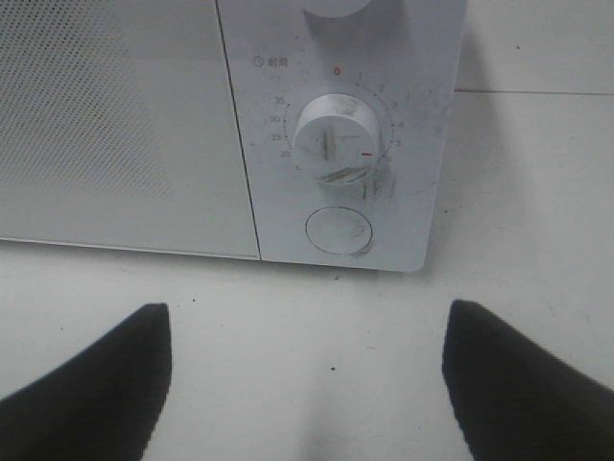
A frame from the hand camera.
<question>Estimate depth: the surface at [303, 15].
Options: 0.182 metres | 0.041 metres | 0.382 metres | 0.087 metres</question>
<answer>0.182 metres</answer>
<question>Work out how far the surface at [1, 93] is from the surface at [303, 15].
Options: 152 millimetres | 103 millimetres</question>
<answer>152 millimetres</answer>
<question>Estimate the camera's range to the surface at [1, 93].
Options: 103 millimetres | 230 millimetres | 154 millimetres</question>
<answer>230 millimetres</answer>
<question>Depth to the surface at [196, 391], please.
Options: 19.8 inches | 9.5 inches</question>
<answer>9.5 inches</answer>
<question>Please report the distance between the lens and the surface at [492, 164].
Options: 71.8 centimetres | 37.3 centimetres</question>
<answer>37.3 centimetres</answer>
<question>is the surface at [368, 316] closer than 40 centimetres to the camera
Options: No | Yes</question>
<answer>Yes</answer>
